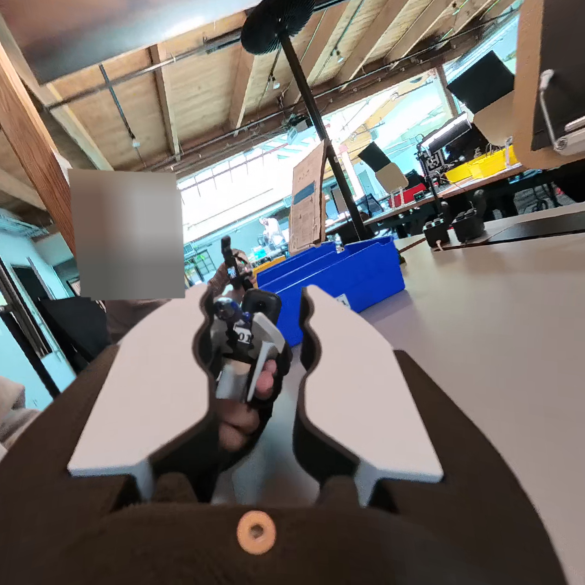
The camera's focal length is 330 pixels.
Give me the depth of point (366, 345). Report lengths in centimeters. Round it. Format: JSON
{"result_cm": 10}
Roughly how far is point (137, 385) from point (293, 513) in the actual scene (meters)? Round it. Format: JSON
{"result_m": 0.05}
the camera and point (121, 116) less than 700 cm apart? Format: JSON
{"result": true}
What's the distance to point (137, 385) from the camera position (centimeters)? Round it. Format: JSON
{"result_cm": 8}
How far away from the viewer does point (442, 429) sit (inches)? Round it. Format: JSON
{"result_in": 3}
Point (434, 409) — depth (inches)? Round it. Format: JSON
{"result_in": 3}
